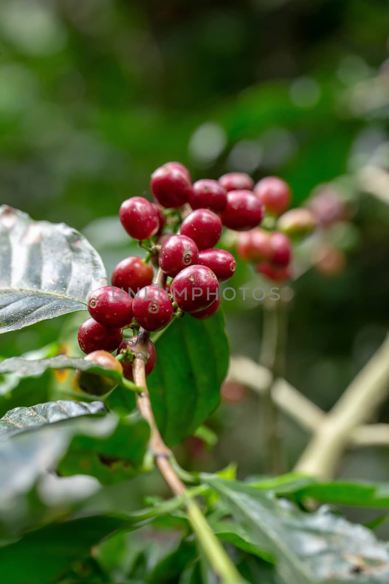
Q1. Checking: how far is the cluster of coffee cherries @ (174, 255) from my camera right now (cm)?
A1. 23cm

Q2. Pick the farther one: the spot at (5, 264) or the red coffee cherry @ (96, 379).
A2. the spot at (5, 264)

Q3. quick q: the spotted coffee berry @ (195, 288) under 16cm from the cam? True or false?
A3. false

